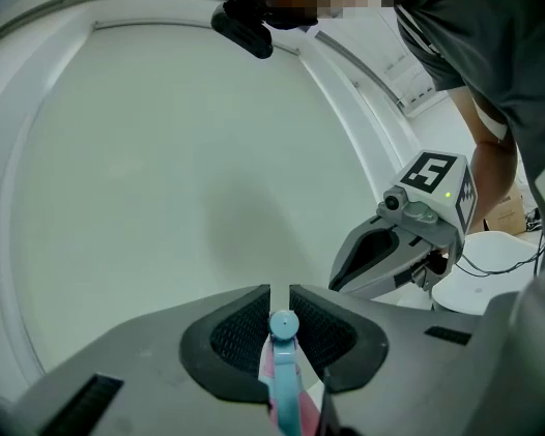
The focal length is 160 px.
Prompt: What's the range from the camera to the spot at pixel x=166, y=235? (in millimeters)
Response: Its depth is about 319 mm.

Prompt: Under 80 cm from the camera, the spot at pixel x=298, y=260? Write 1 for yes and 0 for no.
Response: 1

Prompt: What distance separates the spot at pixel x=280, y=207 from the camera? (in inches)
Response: Close to 18.5 in.

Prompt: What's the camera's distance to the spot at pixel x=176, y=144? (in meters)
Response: 0.363 m from the camera.

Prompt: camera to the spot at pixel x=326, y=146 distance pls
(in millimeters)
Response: It's roughly 662 mm from the lens.

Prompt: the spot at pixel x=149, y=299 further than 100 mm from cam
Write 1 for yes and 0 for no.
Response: 1

